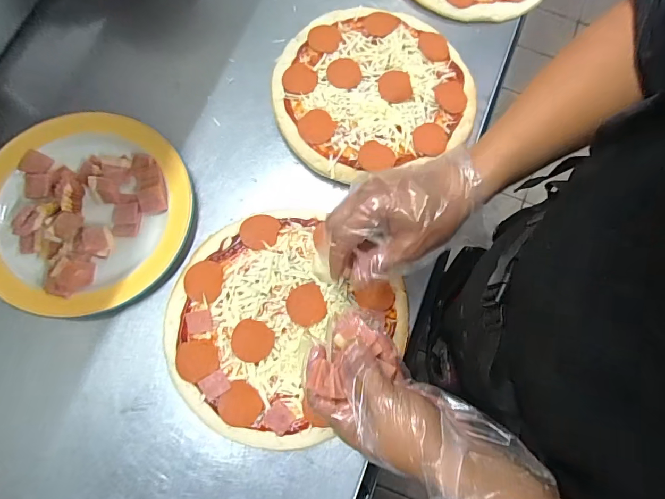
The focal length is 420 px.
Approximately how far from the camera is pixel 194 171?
53.2cm

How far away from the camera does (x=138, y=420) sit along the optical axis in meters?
0.465

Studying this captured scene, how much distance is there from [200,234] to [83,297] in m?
0.141

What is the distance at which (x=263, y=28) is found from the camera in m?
0.585

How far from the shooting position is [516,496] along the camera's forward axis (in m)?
0.277

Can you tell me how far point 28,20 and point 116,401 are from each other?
51.6 centimetres

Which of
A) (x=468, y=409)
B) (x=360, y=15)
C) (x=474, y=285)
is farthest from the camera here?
(x=360, y=15)

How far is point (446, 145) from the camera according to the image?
0.521 m

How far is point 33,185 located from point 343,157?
36.9 cm

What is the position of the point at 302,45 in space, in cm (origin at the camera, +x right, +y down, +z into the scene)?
(-3.9, -27.1, 55.6)

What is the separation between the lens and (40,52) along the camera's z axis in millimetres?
605

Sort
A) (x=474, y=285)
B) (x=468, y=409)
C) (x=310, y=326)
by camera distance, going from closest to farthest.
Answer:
(x=468, y=409)
(x=474, y=285)
(x=310, y=326)

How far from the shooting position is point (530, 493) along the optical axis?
27.6 cm

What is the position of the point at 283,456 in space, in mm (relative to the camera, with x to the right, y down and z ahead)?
(-52, 223, 454)

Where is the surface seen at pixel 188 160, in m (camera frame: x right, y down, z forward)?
(-0.179, -0.112, 0.535)

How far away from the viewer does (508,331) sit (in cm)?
30.7

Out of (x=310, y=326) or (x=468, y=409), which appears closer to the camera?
(x=468, y=409)

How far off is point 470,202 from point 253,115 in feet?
1.091

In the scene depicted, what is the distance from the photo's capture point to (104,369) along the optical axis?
1.559ft

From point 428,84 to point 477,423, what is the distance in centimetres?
41.8

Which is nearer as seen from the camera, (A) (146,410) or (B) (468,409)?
(B) (468,409)

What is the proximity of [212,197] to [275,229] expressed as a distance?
9.5cm

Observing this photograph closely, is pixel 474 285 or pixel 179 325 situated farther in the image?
pixel 179 325
